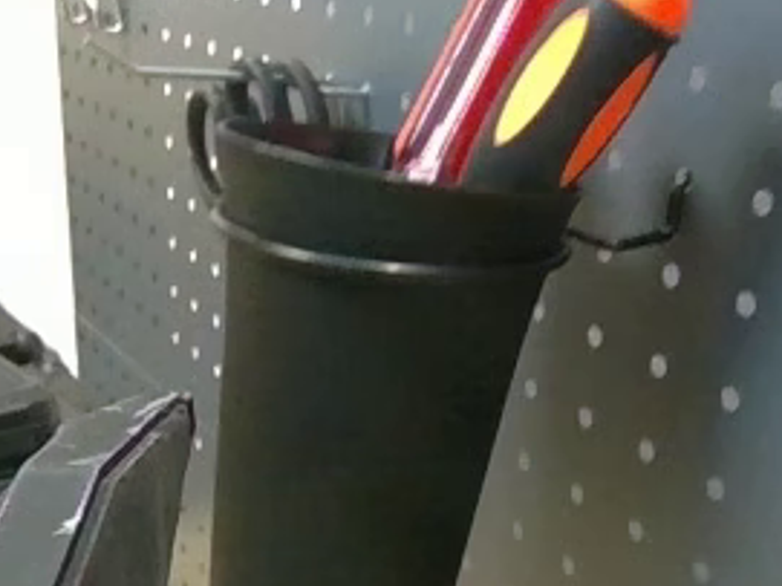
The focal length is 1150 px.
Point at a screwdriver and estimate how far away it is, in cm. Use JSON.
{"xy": [595, 53], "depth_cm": 22.6}
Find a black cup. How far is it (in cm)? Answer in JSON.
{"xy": [382, 293], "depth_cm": 23.2}
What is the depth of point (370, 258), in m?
0.230
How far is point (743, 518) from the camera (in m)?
0.281
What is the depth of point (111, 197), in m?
0.607
